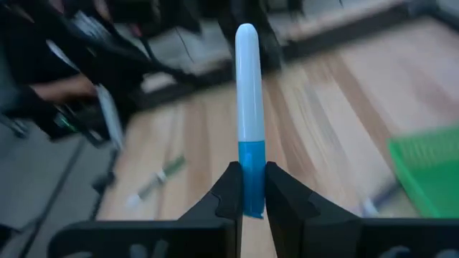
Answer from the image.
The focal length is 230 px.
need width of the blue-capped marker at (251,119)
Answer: About 1.1 cm.
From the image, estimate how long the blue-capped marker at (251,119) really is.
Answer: About 8.6 cm.
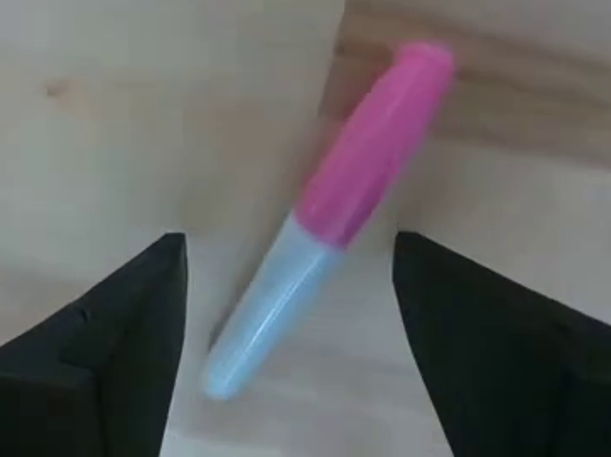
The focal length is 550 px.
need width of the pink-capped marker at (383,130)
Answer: About 1.2 cm.
